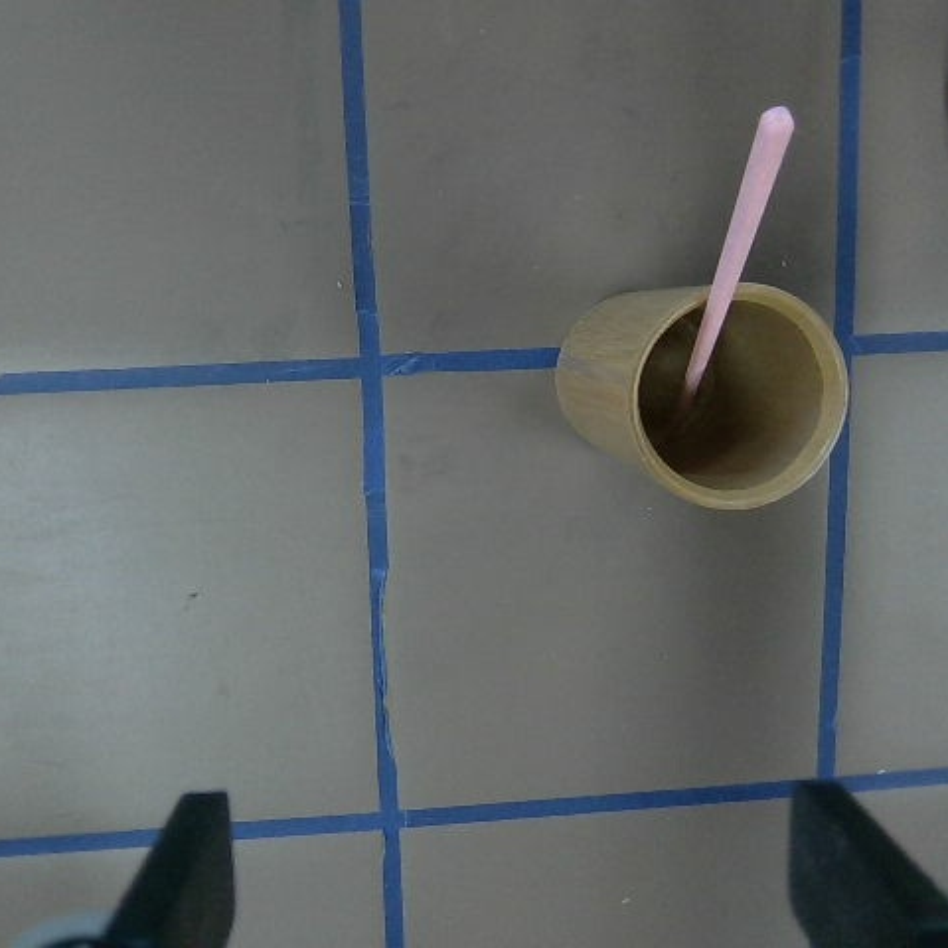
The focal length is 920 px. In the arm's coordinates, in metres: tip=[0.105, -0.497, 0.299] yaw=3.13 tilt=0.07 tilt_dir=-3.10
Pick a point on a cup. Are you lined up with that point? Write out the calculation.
Cup: pixel (759, 433)
Going straight down, the gripper lands at: (421, 524)
Gap right in the picture ≈ 0.139 m
Gap up in the picture ≈ 0.047 m
Picture right, in the arm's axes = (cos(yaw), sin(yaw)) = (cos(3.13), sin(3.13)) = (-1.000, 0.012)
Picture up, in the arm's axes = (-sin(yaw), cos(yaw)) = (-0.012, -1.000)
Move = gap right × picture right + gap up × picture up = 0.139 × (-1.000, 0.012) + 0.047 × (-0.012, -1.000) = (-0.140, -0.045) m
Goal = tip + move = (0.105, -0.497) + (-0.140, -0.045) = (-0.035, -0.542) m
Length of the move = √((-0.140)² + (-0.045)²) = 0.147 m
Lined up (within 0.02 m)? 0.147 ≥ 0.02, so no
